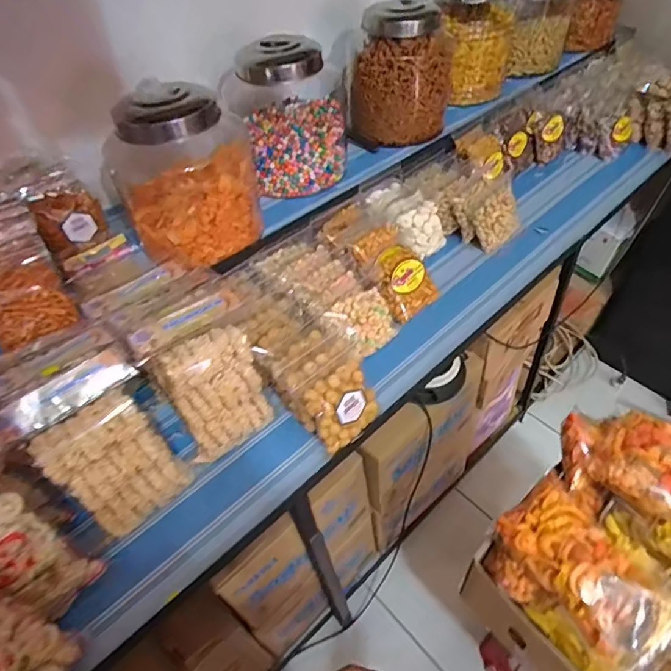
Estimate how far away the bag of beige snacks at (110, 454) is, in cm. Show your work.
Endpoints: (58, 423), (142, 523)
Physical size ≈ 19.3 cm
Apparent size = √((142 − 58)² + (523 − 423)²) = 131 px
Focal length ≈ 470 px
Distance = focal length × physical size / apparent size = 470 × 19.3 / 131 = 69.2 cm
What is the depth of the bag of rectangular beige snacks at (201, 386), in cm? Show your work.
Endpoints: (188, 339), (245, 440)
Physical size ≈ 18.9 cm
Apparent size = √((245 − 188)² + (440 − 339)²) = 116 px
Distance = focal length × physical size / apparent size = 470 × 18.9 / 116 = 76.6 cm
